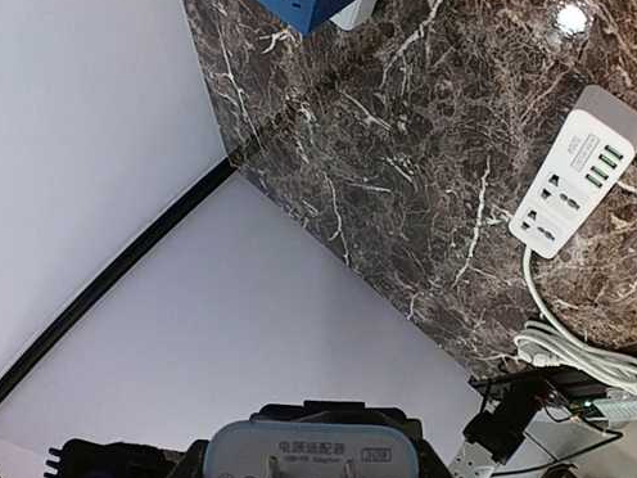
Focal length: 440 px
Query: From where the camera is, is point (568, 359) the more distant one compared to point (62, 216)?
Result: nope
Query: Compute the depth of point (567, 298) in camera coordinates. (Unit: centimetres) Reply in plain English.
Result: It's about 40.8cm away.
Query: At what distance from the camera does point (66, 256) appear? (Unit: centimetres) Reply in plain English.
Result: Looks like 77.2cm.
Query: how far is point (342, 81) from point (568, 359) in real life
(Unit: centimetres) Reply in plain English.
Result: It's about 39.4cm.
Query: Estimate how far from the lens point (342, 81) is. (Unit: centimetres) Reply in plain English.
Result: Point (342, 81) sits about 43.6cm away.
